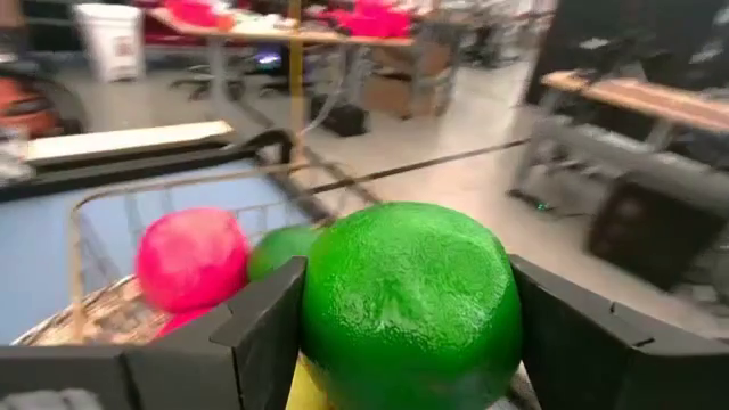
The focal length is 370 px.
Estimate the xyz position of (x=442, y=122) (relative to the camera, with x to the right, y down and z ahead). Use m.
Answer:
(0.762, -0.828, 3.658)

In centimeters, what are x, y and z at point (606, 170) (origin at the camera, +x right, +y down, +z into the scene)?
(152.5, -22.5, 231.6)

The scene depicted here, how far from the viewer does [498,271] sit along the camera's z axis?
8.7 cm

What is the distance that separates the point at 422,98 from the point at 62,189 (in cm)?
337.8

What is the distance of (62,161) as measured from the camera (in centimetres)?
47.9

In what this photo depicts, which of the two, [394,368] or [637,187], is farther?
[637,187]

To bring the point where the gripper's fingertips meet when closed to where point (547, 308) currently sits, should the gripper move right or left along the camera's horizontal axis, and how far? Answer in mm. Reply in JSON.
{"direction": "right", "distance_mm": 29}

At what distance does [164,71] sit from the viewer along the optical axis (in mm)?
3487

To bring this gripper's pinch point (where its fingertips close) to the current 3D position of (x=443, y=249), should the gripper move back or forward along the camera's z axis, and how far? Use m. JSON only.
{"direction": "back", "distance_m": 0.023}

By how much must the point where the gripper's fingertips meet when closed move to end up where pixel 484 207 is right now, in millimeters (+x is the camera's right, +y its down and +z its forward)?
(739, -6, 2212)

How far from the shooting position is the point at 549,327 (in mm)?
78

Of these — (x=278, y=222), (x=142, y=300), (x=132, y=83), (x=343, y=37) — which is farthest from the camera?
(x=132, y=83)

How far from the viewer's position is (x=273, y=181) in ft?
1.818

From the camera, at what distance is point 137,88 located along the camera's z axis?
10.018 feet

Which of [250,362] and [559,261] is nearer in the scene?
[250,362]

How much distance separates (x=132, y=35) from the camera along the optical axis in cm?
300.8

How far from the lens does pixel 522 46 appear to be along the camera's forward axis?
4844 millimetres

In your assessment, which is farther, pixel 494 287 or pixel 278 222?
pixel 278 222

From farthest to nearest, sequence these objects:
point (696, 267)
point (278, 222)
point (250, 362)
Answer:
1. point (696, 267)
2. point (278, 222)
3. point (250, 362)

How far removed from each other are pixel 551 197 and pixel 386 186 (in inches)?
46.72

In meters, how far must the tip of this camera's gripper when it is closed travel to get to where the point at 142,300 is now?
0.315

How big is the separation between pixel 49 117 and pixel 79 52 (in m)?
1.445

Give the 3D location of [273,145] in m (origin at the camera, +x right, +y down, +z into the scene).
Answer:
(-0.157, -0.103, 0.628)

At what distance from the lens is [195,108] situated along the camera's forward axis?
9.396ft

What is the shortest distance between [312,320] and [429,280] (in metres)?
0.029

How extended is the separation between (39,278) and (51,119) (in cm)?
236.3

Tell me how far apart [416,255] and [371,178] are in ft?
7.698
